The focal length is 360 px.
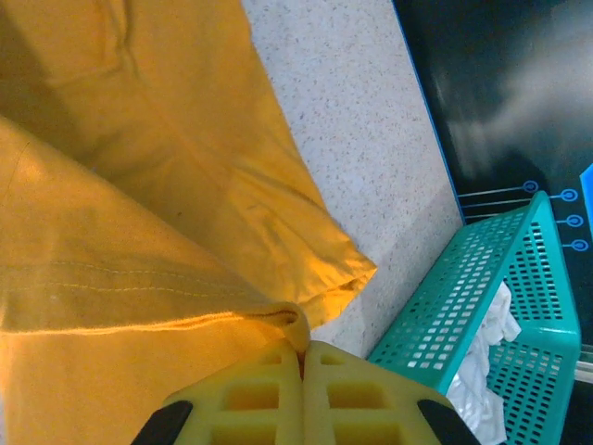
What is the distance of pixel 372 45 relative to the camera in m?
0.403

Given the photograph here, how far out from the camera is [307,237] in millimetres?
308

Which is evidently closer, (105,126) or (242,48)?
(105,126)

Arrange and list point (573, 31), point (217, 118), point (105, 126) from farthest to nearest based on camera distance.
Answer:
1. point (573, 31)
2. point (217, 118)
3. point (105, 126)

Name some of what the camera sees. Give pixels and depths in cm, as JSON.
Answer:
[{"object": "basket", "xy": [463, 311], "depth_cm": 33.5}]

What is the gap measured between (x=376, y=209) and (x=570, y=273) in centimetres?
31.6

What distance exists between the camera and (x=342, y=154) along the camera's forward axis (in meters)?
0.362

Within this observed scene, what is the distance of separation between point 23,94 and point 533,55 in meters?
0.472

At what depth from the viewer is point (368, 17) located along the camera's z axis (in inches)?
15.84

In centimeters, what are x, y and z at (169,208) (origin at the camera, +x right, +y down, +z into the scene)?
(-8.5, -1.2, 23.8)

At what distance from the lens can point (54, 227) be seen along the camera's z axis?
15.1cm

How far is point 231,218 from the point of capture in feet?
0.886

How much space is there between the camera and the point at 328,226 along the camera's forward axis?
318 mm

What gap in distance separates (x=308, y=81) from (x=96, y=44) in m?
0.179

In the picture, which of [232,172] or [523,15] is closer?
[232,172]

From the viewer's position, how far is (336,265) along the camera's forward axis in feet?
1.029

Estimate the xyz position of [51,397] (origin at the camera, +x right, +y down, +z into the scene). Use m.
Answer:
(-0.118, 0.082, 0.172)

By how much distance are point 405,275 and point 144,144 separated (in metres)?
0.315
